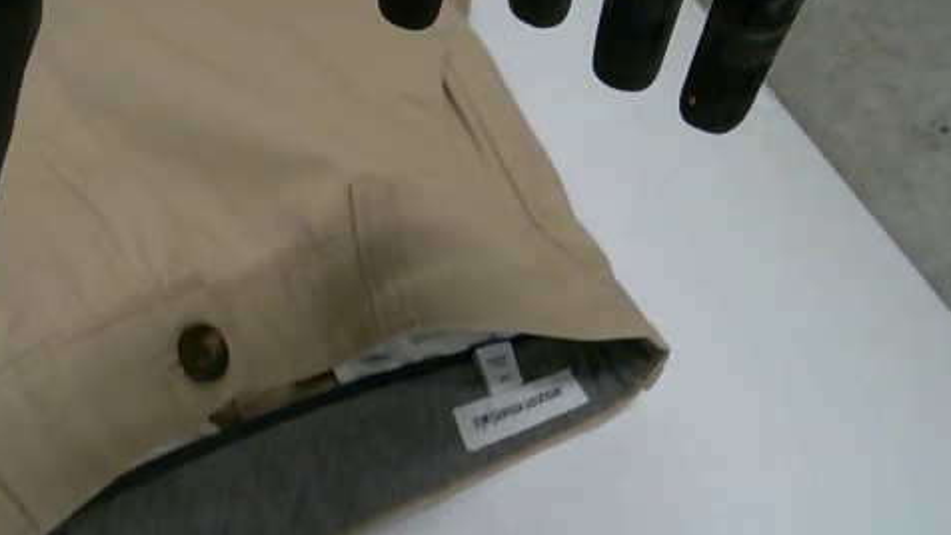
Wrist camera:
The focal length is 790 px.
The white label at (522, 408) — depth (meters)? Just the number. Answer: 0.315
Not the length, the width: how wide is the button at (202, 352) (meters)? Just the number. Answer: 0.016
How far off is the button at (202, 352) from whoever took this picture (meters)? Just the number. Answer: 0.239
